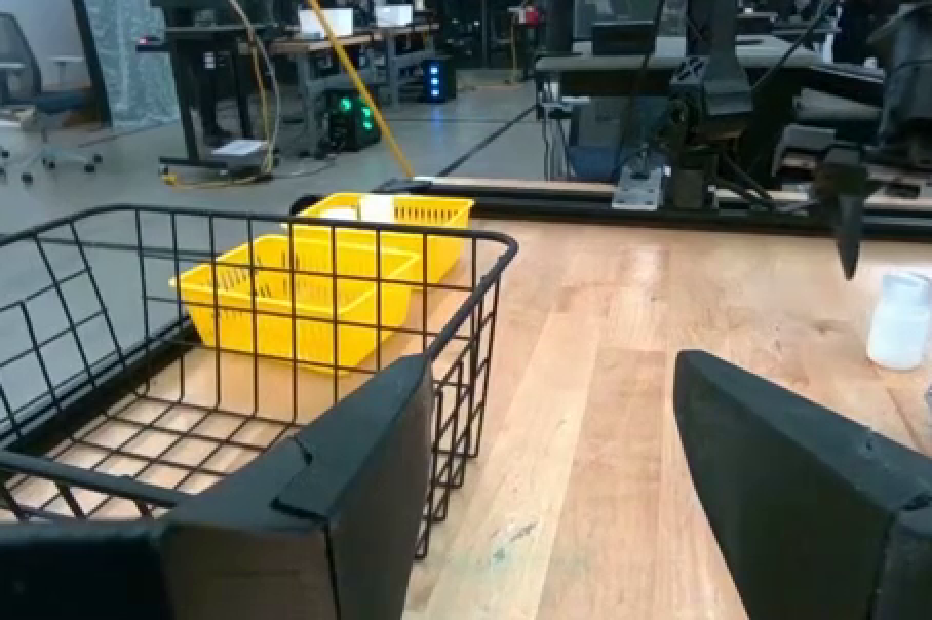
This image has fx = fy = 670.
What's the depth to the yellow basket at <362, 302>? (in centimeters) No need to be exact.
47
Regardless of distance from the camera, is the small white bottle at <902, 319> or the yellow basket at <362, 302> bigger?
yellow basket
